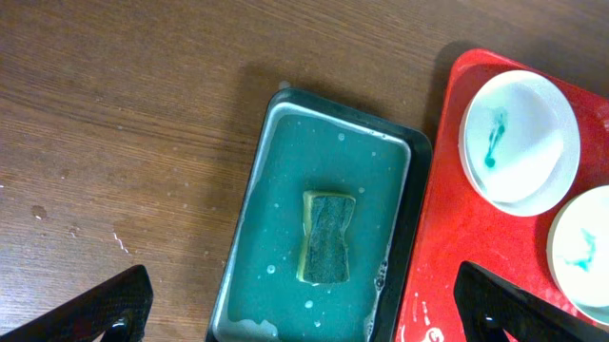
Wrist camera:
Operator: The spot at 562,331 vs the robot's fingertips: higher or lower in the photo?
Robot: Lower.
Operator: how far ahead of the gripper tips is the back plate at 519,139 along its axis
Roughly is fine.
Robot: 33 centimetres.
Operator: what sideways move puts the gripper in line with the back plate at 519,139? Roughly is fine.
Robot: Right by 29 centimetres.
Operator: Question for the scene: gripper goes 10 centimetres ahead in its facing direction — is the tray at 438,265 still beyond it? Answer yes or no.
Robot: Yes.
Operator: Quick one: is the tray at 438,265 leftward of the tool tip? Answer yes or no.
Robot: No.
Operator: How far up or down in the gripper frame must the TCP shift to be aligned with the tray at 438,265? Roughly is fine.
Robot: Down by 20 centimetres.
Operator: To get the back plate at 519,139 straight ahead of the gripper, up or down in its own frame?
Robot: Down.
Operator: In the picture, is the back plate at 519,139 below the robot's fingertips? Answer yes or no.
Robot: No.
